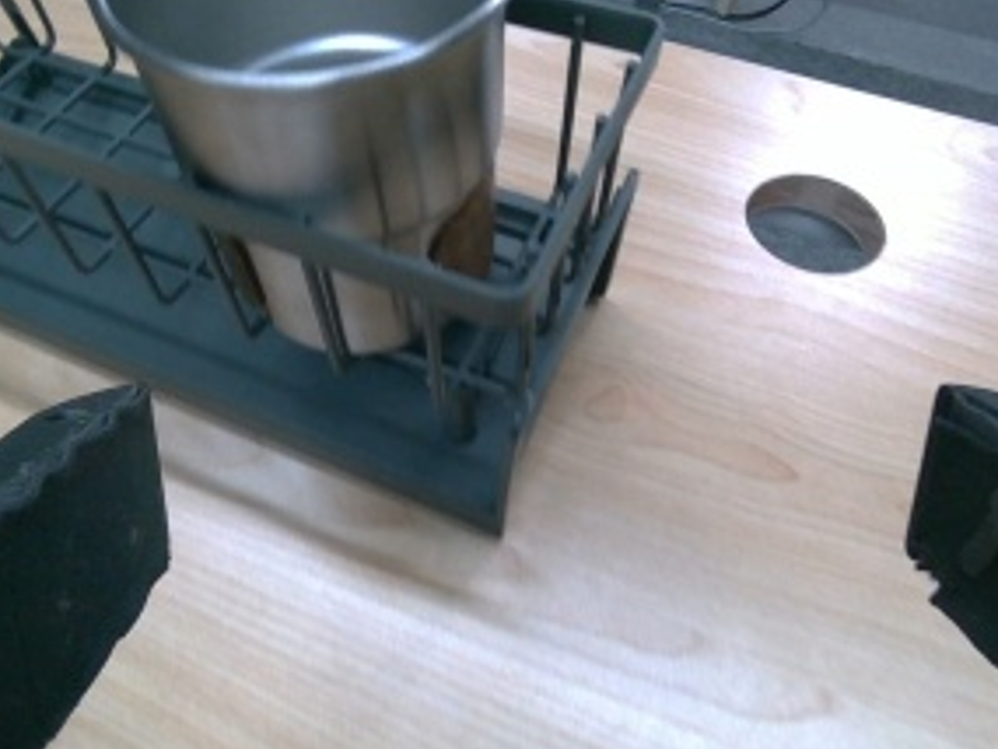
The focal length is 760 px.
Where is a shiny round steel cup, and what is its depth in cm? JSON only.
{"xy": [316, 47], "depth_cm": 18.9}
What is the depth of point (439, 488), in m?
0.208
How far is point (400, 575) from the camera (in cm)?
20.7
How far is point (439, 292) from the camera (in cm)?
13.5
